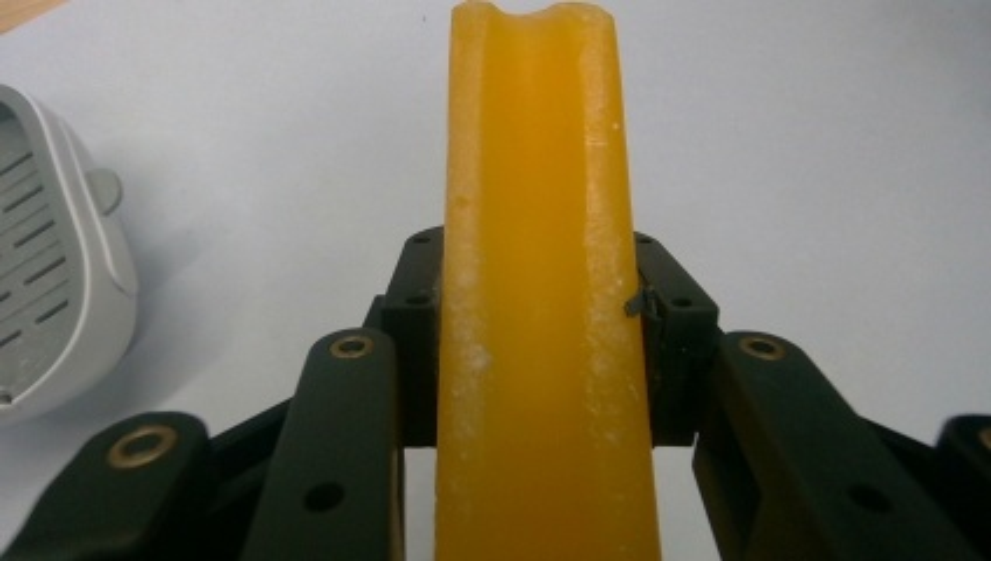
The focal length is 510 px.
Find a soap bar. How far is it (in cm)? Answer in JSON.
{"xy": [545, 473], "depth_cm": 7.3}
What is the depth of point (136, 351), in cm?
21.3
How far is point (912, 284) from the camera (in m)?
0.24
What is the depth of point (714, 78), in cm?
27.2
